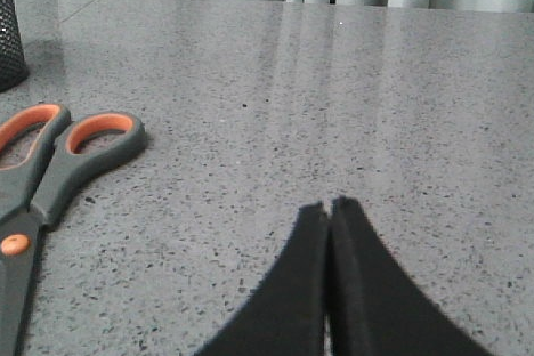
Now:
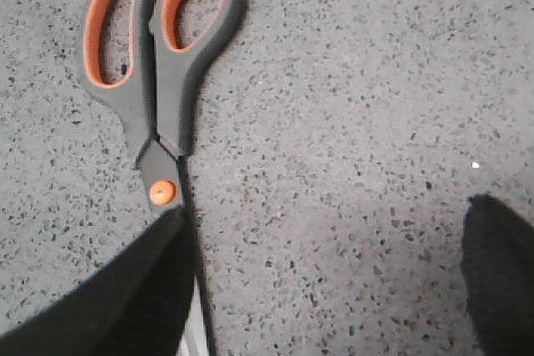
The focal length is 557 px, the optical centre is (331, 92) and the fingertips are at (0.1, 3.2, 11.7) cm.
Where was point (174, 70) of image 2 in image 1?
[66, 165]
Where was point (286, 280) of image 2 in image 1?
[118, 328]
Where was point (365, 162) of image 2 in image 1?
[224, 247]
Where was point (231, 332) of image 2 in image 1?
out of view
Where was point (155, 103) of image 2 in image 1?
[38, 184]
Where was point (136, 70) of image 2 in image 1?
[29, 161]
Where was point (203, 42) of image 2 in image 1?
[100, 151]
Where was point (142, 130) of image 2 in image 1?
[17, 198]
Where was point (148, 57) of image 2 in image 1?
[45, 158]
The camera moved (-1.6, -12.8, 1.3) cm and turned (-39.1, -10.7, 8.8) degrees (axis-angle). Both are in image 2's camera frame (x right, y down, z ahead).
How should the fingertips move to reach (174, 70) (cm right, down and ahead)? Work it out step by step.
Same point in image 1: (66, 165)
Lens distortion: small
With the camera's turn undone = (66, 165) rotated by (39.1, 10.7, -8.8) degrees = (145, -202)
Parallax in y = -202 - 70 = -272 px
Pixels from centre = -202 - 92 = -294 px
Depth = (focal length * move down - pixels from centre * move ahead) / parallax = (557 * (-12.8) - (-294) * 1.3) / (-272) = (-7129.6 - (-382.2)) / (-272) = -6747.4 / (-272) = 24.8 cm
Right of the camera = (x - centre x) * depth / focal length = (174 - 331) * 24.8 / 557 = -7.0 cm
Down from the camera = (y - centre y) * depth / focal length = (70 - 92) * 24.8 / 557 = -1.0 cm
Offset = (right, down, depth) - fingertips = (-7.0, -1.0, 24.8) - (0.1, 3.2, 11.7) = (-7.1, -4.2, 13.1) cm
Between the fingers? no
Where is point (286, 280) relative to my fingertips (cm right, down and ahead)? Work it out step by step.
Same point in image 1: (118, 328)
Lens distortion: small
With the camera's turn undone = (118, 328) rotated by (39.1, 10.7, -8.8) degrees = (247, -51)
Parallax in y = -51 - 280 = -331 px
Pixels from centre = -51 - 92 = -143 px
Depth = (focal length * move down - pixels from centre * move ahead) / parallax = (557 * (-12.8) - (-143) * 1.3) / (-331) = (-7129.6 - (-185.9)) / (-331) = -6943.7 / (-331) = 21.0 cm
Right of the camera = (x - centre x) * depth / focal length = (286 - 331) * 21.0 / 557 = -1.7 cm
Down from the camera = (y - centre y) * depth / focal length = (280 - 92) * 21.0 / 557 = 7.1 cm
Offset = (right, down, depth) - fingertips = (-1.7, 7.1, 21.0) - (0.1, 3.2, 11.7) = (-1.8, 3.9, 9.3) cm
Between the fingers? no
